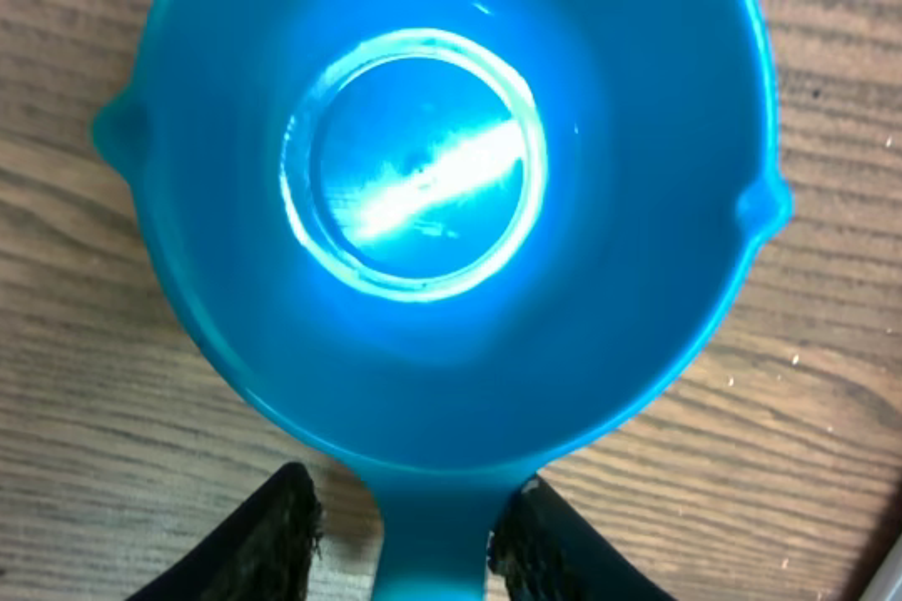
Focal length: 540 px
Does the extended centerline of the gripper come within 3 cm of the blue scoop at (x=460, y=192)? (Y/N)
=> N
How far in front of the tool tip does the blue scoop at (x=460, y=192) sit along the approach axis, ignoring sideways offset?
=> 0.04 m
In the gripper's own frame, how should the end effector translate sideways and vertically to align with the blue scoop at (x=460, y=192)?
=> right: 0.01 m, then up: 0.04 m
